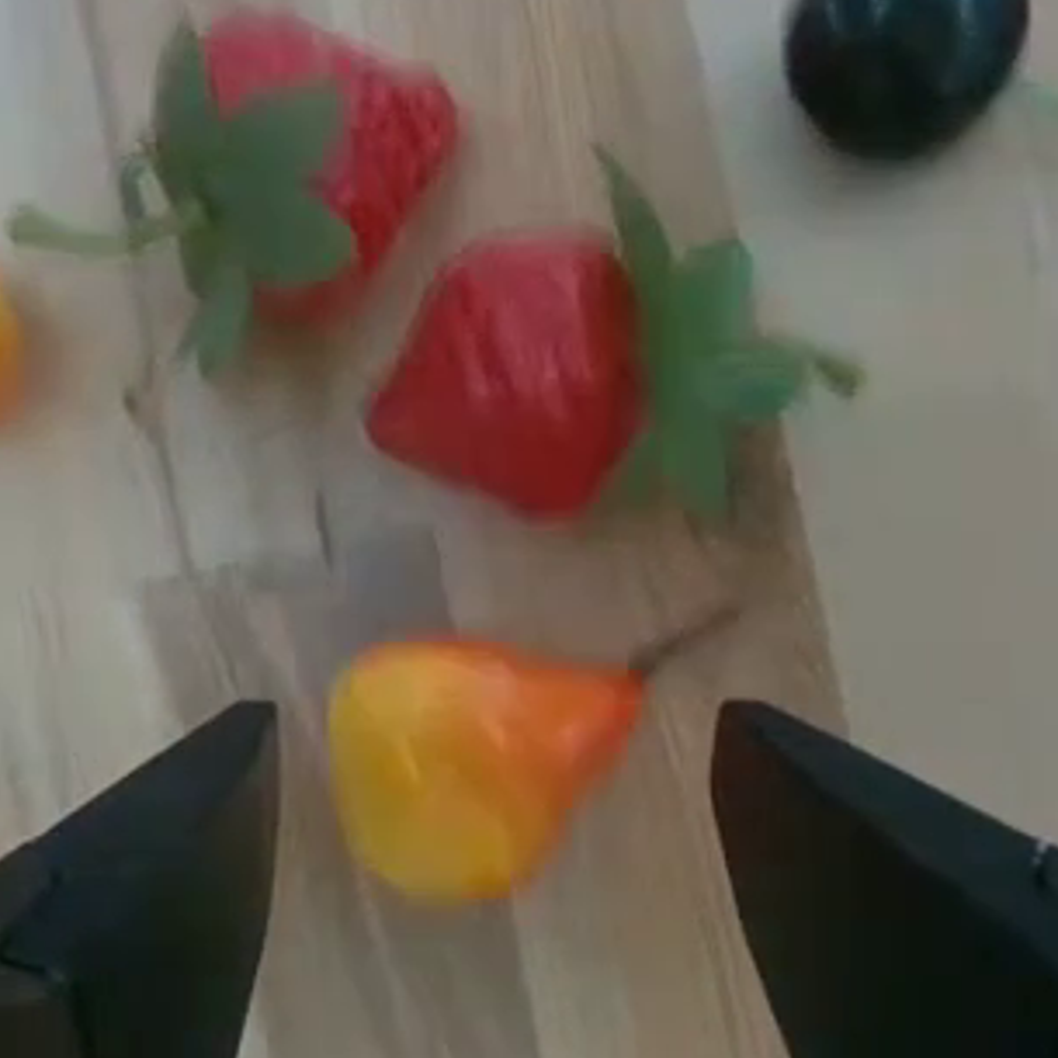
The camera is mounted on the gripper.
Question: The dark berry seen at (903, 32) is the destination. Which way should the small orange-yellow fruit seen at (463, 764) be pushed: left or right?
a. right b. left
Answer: a

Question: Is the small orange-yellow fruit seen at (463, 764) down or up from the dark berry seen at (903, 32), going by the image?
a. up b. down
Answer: b

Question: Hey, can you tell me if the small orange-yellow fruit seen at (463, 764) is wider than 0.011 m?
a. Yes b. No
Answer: a

